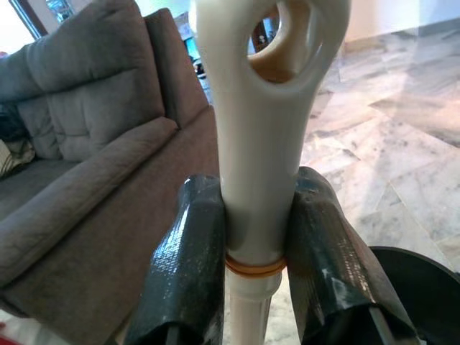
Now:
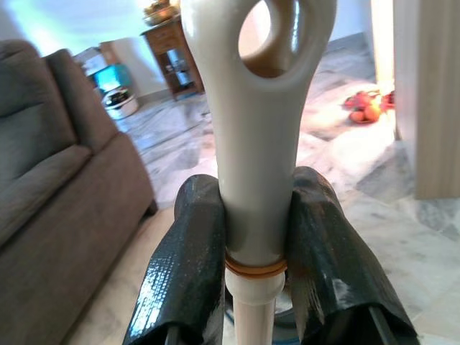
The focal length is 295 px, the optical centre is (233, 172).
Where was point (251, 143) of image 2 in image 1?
moved
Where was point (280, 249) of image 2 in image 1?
on the gripper
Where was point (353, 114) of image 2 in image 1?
out of view
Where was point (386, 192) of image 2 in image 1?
out of view
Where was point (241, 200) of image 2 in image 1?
moved
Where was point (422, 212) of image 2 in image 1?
out of view
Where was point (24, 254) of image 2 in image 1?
[102, 227]
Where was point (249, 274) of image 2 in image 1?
on the gripper
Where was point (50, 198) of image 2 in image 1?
[133, 172]
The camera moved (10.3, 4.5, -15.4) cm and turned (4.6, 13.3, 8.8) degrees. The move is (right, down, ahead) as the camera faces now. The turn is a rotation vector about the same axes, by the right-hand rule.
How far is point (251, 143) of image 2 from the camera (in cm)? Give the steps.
Same point in image 1: it moved, so can't triangulate
Depth by eye ≈ 6.7 cm
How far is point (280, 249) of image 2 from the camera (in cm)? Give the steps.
Same point in image 1: it moves with the camera, so can't triangulate
Depth by eye ≈ 8.9 cm
